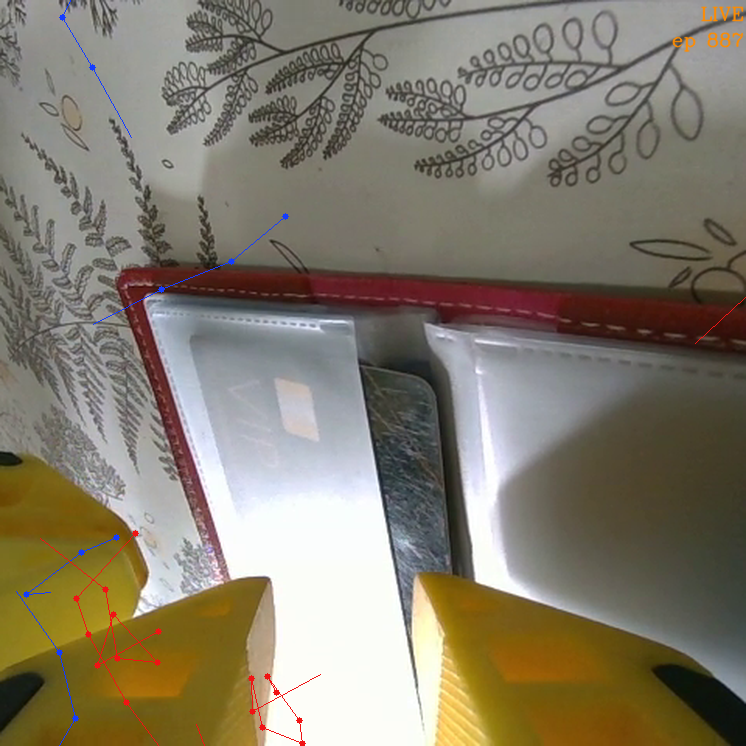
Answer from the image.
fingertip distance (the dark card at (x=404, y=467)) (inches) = 0.9
